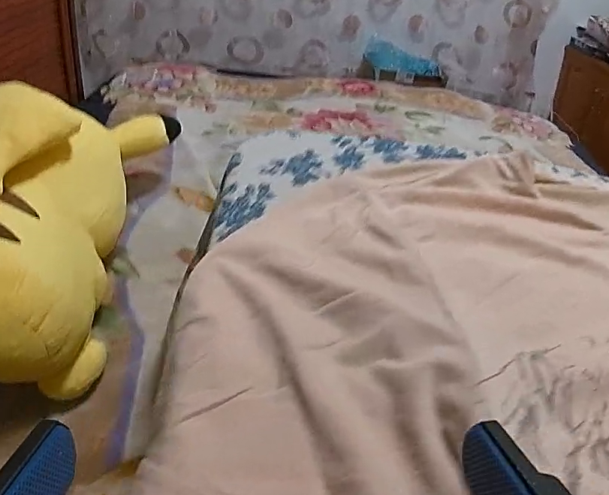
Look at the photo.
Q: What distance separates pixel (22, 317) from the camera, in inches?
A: 13.2 inches
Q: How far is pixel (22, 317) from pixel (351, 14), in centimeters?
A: 194.3 centimeters
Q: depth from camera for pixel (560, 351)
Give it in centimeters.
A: 19.5 centimeters
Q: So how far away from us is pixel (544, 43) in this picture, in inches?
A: 75.1 inches
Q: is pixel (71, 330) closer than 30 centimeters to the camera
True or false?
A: false
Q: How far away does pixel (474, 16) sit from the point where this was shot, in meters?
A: 1.849 meters
